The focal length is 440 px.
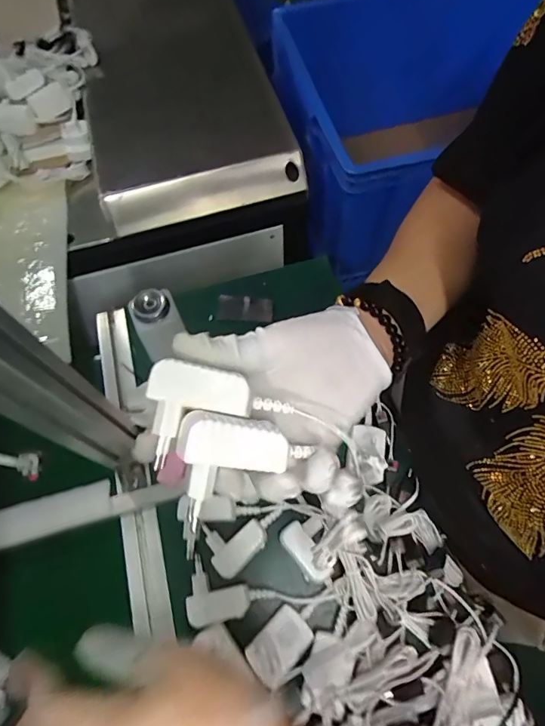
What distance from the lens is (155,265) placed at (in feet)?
2.19

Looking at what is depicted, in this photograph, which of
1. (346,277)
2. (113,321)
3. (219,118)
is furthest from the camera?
(219,118)

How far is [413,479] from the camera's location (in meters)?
0.50

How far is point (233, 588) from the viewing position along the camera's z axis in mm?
443

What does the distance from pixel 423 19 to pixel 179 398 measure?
1.02 meters

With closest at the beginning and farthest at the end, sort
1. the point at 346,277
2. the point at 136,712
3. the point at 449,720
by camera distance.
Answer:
the point at 136,712
the point at 449,720
the point at 346,277

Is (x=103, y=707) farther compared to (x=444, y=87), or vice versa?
(x=444, y=87)

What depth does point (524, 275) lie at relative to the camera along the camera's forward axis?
0.31 metres

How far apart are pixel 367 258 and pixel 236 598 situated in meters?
0.58

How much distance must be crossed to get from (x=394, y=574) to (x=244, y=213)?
19.56 inches

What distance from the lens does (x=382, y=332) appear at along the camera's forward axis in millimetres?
296

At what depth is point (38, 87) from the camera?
2.143ft

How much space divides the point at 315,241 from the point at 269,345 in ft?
1.80

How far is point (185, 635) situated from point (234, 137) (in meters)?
1.68

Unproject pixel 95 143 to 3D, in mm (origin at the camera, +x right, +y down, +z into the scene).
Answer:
(-261, -324, 624)

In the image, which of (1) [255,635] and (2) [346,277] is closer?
(1) [255,635]

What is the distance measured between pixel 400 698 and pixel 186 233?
594mm

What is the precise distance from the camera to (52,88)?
65.9 cm

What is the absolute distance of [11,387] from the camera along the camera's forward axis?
275mm

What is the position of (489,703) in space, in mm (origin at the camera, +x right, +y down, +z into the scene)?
(192, 301, 405)

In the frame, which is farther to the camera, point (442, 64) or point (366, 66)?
point (442, 64)

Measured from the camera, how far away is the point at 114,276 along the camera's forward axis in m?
0.66

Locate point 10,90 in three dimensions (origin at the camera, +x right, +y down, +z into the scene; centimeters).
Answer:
(-41.1, -42.8, 65.7)
